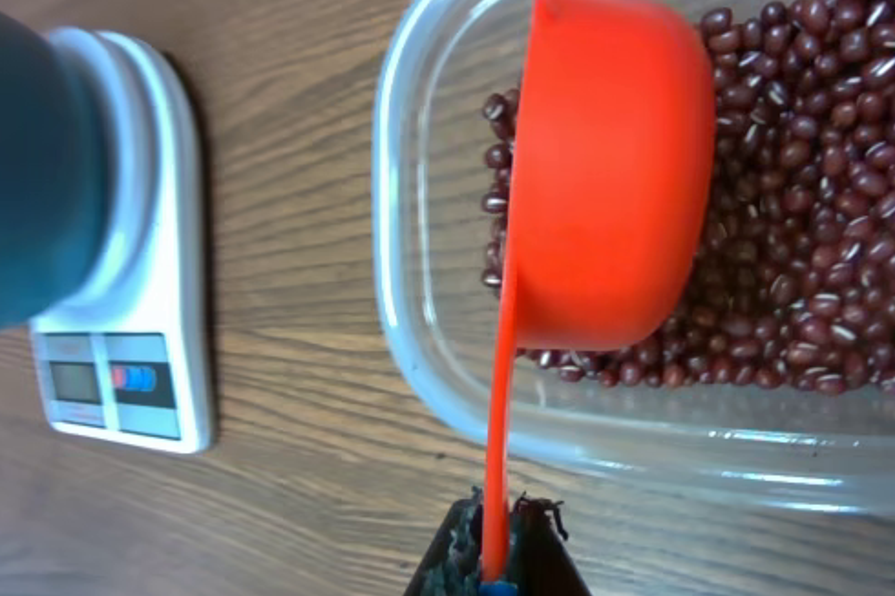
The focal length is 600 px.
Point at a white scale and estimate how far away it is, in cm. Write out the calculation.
Pixel: (121, 348)
Opposite edges: (105, 32), (125, 442)
Span in pixels = √((125 - 105)² + (442 - 32)²) = 410 px
Physical span ≈ 21.4 cm
Distance from the camera = focal length · physical span / span in pixels = 600 · 21.4 / 410 = 31.3 cm
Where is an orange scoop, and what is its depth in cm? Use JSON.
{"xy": [616, 123], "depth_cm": 9.6}
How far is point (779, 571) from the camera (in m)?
0.168
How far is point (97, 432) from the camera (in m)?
0.339
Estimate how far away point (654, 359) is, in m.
0.151
